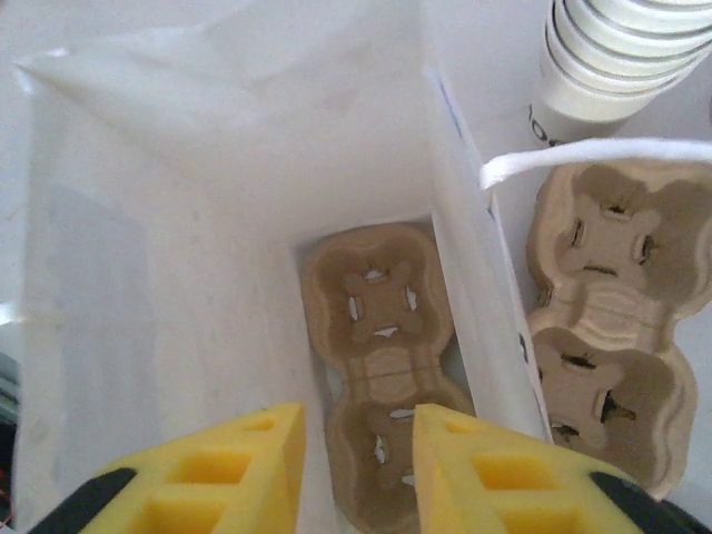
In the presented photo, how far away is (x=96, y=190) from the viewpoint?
13.4cm

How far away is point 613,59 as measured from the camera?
217mm

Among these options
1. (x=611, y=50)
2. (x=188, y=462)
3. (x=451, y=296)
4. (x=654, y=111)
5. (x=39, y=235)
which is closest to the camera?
(x=188, y=462)

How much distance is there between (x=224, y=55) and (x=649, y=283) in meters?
0.28

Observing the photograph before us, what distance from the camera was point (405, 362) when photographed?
30.1 centimetres

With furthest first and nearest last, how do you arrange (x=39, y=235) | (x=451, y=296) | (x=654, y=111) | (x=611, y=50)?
(x=654, y=111) > (x=451, y=296) > (x=611, y=50) > (x=39, y=235)

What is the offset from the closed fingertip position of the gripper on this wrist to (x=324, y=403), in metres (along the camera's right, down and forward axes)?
(-0.023, 0.067, 0.228)

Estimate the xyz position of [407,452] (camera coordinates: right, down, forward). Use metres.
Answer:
(0.040, 0.137, 0.322)

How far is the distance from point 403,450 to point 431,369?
0.07 meters

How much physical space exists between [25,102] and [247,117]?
0.207 ft

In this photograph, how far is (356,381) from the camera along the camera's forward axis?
30.8 cm

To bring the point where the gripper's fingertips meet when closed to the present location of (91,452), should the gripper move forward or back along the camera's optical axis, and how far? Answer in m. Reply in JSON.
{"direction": "forward", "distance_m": 0.021}

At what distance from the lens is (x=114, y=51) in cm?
11.5

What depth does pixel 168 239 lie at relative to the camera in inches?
6.59

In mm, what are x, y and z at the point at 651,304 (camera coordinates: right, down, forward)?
(174, 22, 254)

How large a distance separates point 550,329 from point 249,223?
0.19m

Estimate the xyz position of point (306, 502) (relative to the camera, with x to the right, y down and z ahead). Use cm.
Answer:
(-2.8, 13.9, 25.8)

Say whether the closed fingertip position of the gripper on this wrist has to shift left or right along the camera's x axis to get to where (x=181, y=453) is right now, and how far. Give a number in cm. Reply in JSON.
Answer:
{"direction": "left", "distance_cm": 2.9}

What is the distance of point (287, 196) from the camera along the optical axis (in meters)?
0.23

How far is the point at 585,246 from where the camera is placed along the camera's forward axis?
11.78 inches

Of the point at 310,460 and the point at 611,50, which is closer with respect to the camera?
the point at 611,50

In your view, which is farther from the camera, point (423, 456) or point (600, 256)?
point (600, 256)

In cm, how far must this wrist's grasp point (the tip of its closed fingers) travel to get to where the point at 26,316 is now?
8.5

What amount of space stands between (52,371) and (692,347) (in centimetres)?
37.6

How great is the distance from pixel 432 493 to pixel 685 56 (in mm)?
242

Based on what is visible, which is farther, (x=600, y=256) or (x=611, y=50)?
(x=600, y=256)

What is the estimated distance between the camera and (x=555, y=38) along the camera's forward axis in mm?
242
